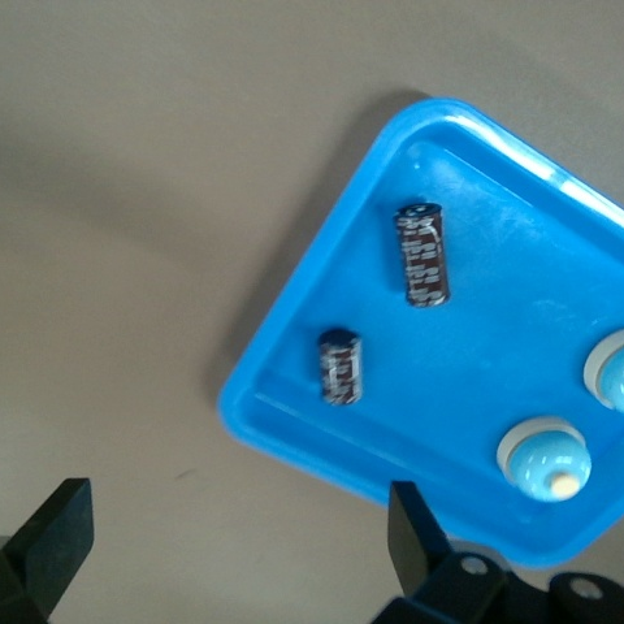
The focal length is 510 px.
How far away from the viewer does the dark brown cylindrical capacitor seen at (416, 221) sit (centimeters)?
30.1
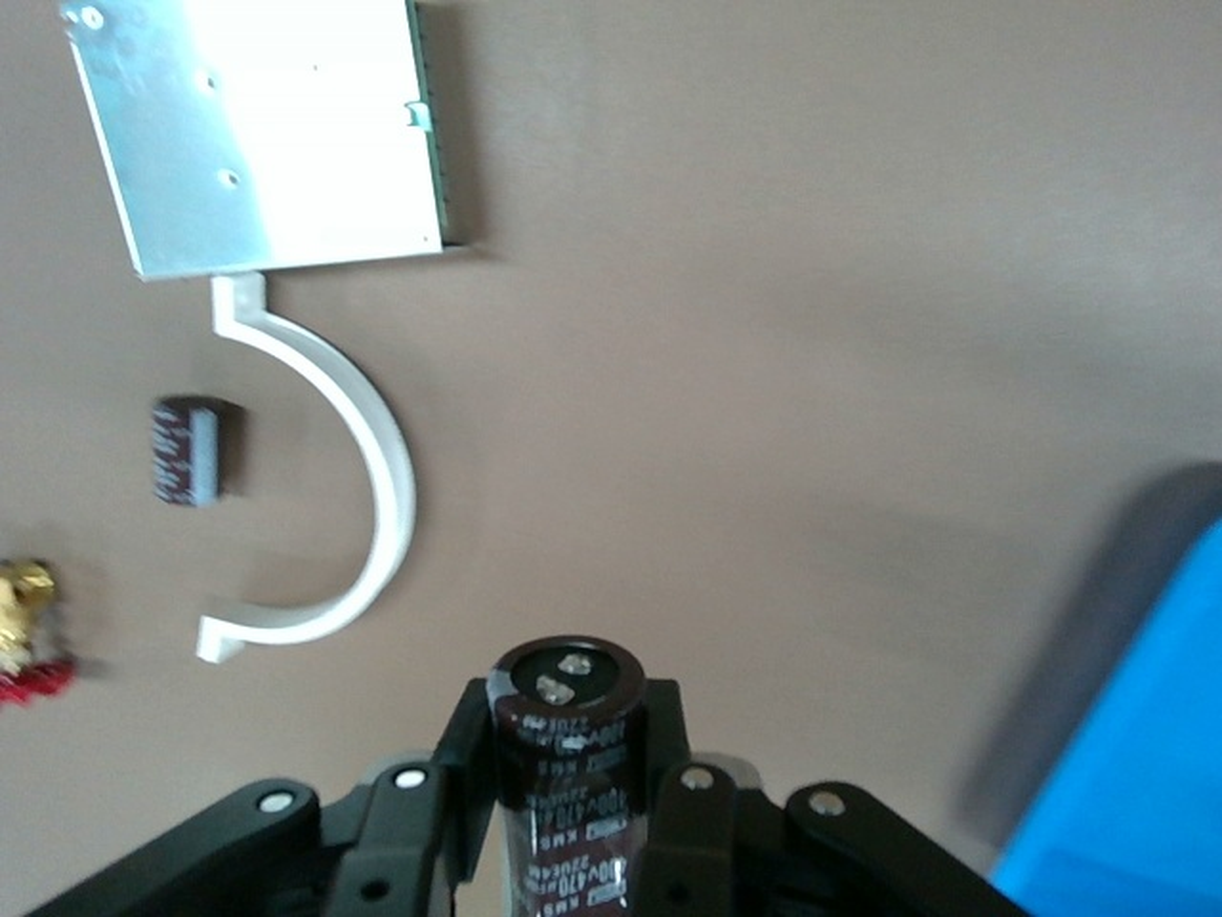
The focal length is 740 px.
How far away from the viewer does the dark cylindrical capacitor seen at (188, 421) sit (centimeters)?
32.8
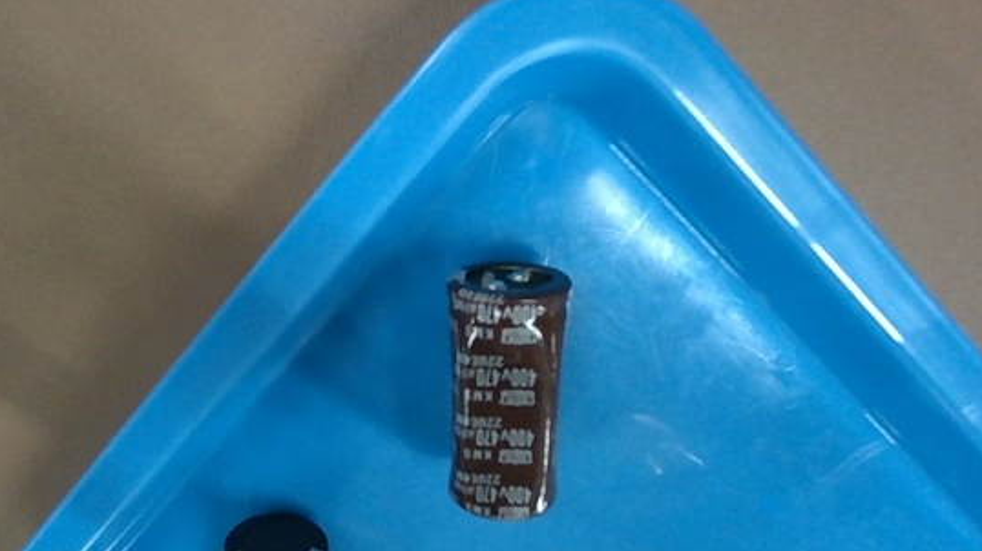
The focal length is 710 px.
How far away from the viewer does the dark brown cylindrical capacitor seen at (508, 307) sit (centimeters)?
15.9
